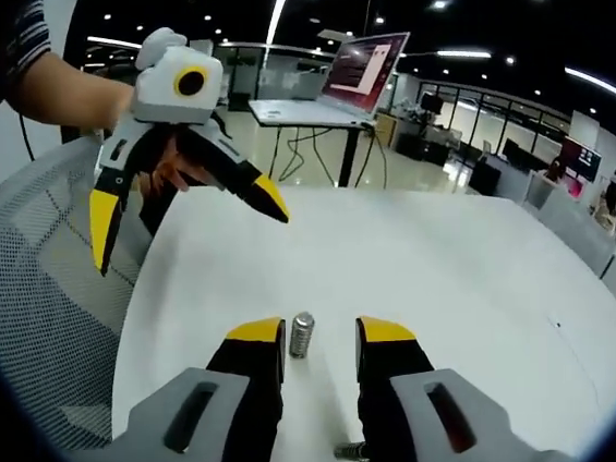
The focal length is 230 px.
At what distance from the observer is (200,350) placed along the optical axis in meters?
0.171

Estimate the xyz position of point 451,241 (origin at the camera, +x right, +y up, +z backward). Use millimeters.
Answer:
(277, -23, -384)

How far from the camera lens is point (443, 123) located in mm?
4306

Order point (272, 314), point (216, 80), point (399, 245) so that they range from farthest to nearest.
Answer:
point (399, 245)
point (272, 314)
point (216, 80)

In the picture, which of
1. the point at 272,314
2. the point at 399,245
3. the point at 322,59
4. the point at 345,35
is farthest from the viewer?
the point at 322,59

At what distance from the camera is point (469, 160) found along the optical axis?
384.7 cm

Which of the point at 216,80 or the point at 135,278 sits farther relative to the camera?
the point at 135,278

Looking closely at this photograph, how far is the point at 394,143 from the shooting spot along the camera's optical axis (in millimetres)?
4256

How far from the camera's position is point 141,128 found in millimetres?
141

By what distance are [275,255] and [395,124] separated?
4.738 m

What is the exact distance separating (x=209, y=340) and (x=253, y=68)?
540.3cm

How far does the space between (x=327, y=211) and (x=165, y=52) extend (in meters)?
0.352

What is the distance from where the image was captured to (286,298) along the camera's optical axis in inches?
9.51

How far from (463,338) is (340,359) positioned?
152mm

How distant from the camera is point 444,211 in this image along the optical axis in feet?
1.613

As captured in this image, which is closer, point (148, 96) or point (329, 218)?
point (148, 96)

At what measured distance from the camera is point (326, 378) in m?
0.168

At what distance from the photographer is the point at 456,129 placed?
4.086 metres

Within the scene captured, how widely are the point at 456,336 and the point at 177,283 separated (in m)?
0.326

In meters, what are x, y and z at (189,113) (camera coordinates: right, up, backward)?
(-0.106, 0.102, -0.166)

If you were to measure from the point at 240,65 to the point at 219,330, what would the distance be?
17.923 feet

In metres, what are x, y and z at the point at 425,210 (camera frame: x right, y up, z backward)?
(0.270, 0.044, -0.481)

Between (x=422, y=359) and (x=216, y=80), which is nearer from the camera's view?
(x=422, y=359)
